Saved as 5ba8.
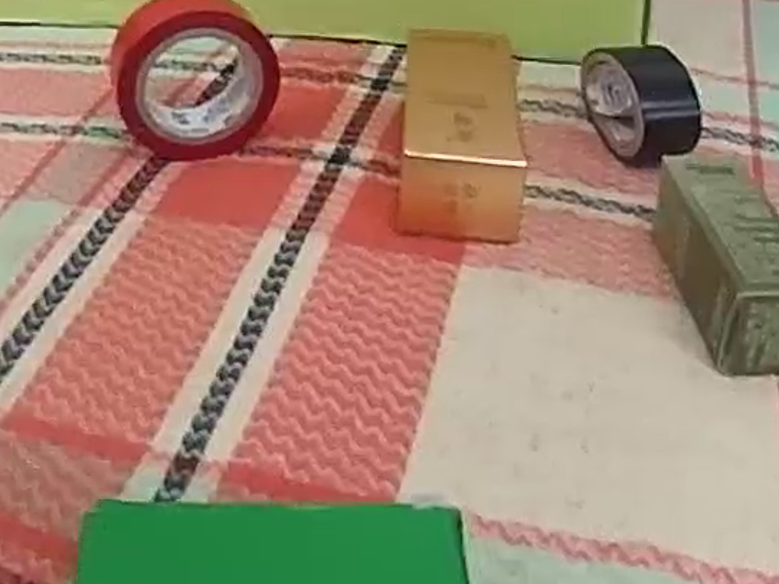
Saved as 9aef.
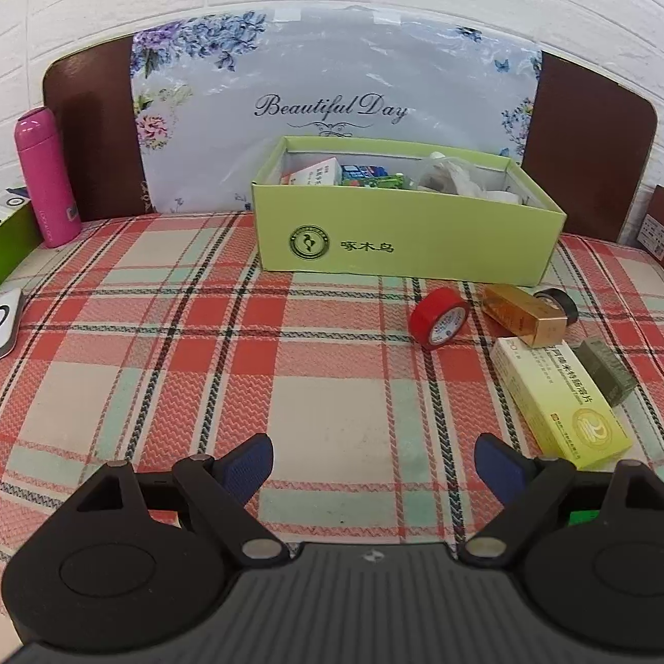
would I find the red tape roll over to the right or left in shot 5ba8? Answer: left
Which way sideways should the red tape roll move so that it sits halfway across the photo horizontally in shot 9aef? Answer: left
